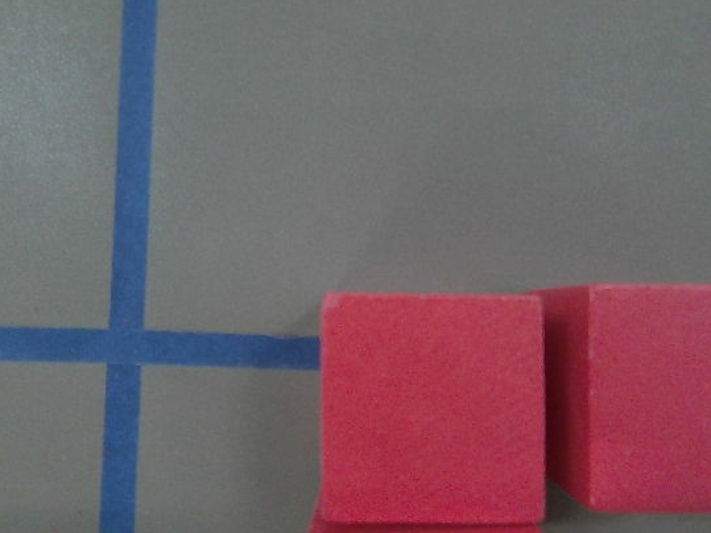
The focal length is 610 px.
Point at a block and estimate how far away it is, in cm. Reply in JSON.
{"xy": [434, 376], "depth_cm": 13.4}
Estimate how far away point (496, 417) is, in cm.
13.4
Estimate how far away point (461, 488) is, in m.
0.133
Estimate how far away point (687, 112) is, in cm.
19.1
